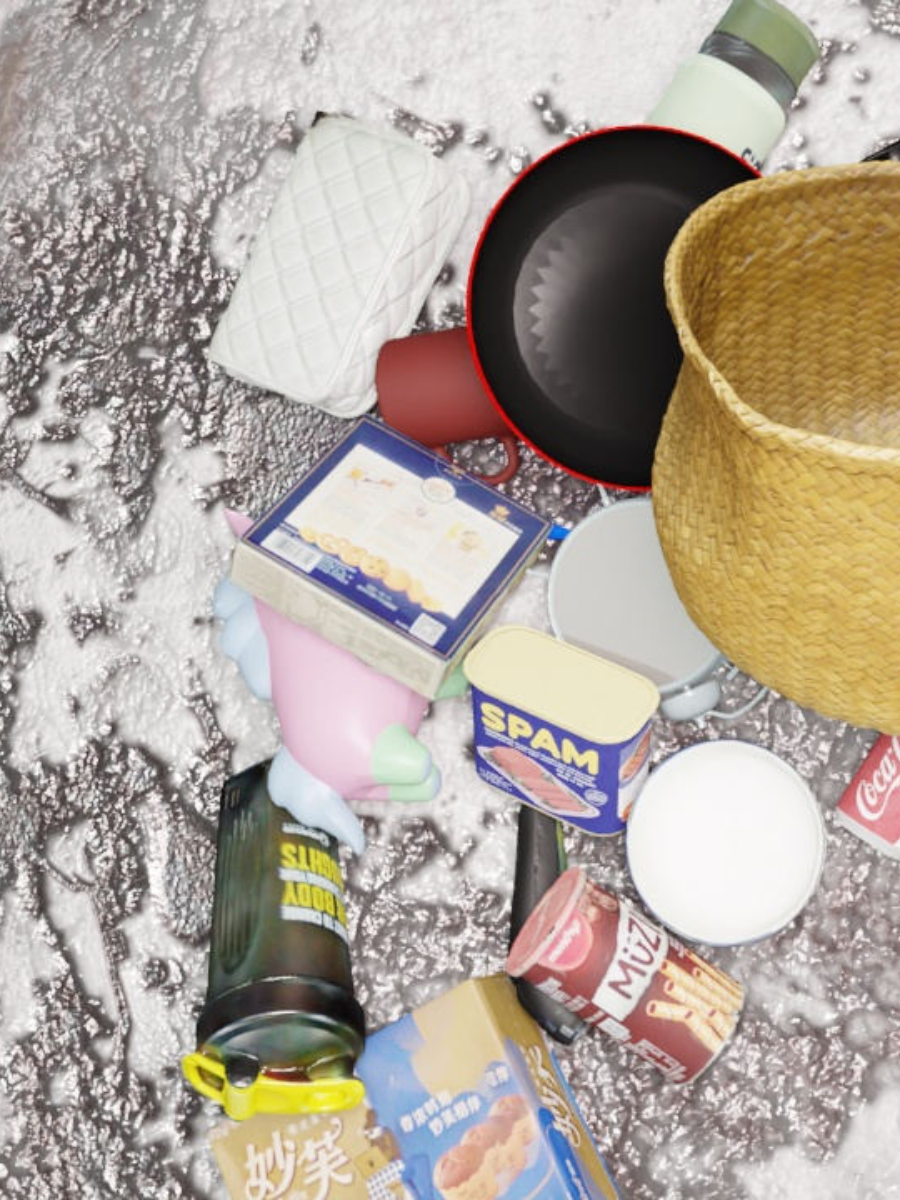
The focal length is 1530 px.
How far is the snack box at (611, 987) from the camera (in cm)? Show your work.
Edges: (531, 912), (729, 1044)
Physical size across the view ≈ 13.6 cm
Size in pixels = sqrt((729 - 531)^2 + (1044 - 912)^2) = 238 px
Distance from the camera = focal length * physical size / size in pixels = 1530 * 13.6 / 238 = 87.4 cm
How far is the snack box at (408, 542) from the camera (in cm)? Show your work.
Edges: (271, 507), (483, 634)
Physical size across the view ≈ 15.1 cm
Size in pixels = sqrt((483 - 271)^2 + (634 - 507)^2) = 247 px
Distance from the camera = focal length * physical size / size in pixels = 1530 * 15.1 / 247 = 93.5 cm
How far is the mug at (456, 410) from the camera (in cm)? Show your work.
Edges: (422, 332), (493, 485)
Physical size across the view ≈ 11.0 cm
Size in pixels = sqrt((493 - 422)^2 + (485 - 332)^2) = 169 px
Distance from the camera = focal length * physical size / size in pixels = 1530 * 11.0 / 169 = 99.6 cm
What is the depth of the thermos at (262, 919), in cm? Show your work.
Edges: (266, 760), (252, 1116)
Physical size across the view ≈ 21.5 cm
Size in pixels = sqrt((266 - 252)^2 + (1116 - 760)^2) = 356 px
Distance from the camera = focal length * physical size / size in pixels = 1530 * 21.5 / 356 = 92.4 cm
